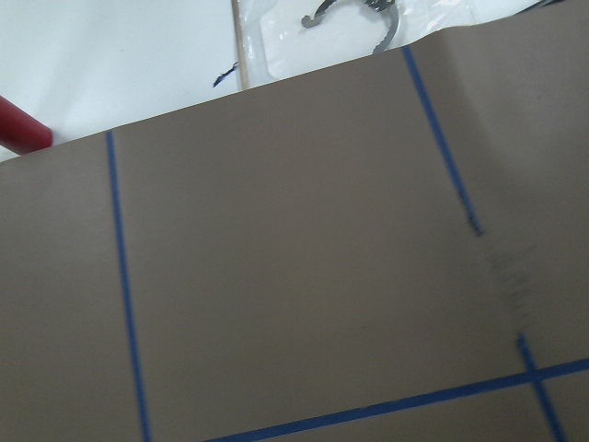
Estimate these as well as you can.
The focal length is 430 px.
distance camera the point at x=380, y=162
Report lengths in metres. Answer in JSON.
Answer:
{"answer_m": 0.497}
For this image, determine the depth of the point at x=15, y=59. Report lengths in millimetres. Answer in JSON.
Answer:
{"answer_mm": 783}
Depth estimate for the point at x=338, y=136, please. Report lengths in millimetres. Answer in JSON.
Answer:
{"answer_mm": 515}
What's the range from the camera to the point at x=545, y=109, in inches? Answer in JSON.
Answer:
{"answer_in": 18.9}
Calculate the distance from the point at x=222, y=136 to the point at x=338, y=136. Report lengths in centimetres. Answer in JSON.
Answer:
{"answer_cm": 14.7}
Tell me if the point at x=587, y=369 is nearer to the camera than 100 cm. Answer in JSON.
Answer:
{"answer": true}
